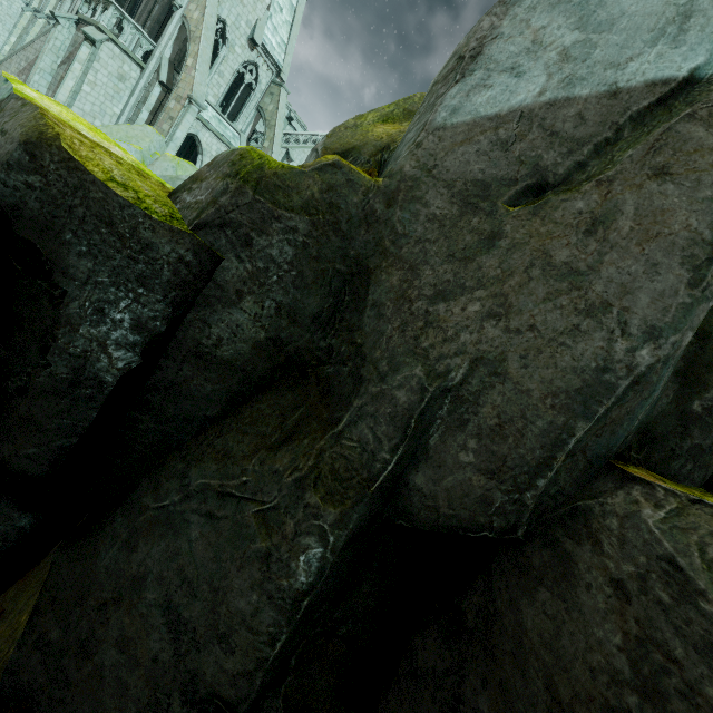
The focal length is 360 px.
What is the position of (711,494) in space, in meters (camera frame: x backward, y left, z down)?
(-2.17, -2.16, 0.84)

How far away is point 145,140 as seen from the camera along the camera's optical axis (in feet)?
61.1

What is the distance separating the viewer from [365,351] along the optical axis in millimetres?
2434

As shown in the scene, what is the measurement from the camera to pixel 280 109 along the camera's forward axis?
2647 centimetres

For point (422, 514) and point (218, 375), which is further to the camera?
point (218, 375)

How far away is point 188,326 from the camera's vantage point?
2607 millimetres

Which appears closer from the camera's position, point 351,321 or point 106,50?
point 351,321

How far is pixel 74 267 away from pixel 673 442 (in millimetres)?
3891

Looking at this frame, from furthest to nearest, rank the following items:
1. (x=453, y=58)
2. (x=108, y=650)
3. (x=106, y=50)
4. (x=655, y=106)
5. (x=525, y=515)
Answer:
1. (x=106, y=50)
2. (x=453, y=58)
3. (x=108, y=650)
4. (x=655, y=106)
5. (x=525, y=515)

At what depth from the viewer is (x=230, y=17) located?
2286 centimetres

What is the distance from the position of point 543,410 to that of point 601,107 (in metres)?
1.96

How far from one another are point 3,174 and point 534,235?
9.84ft

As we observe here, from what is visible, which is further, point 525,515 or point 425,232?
point 425,232

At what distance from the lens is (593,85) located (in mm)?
2285

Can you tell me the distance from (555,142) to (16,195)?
3.24m

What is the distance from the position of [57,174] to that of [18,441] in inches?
72.5

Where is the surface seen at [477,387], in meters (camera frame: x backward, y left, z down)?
(-2.13, -0.72, 0.18)

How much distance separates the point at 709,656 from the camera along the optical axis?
1.18m

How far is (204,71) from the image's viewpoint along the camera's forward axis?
66.1 feet

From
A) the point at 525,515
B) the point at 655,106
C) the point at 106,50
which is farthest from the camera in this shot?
the point at 106,50

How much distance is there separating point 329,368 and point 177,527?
1587mm

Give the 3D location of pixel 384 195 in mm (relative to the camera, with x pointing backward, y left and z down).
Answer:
(-2584, -206, -1167)

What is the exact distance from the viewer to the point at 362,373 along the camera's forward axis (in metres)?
2.37
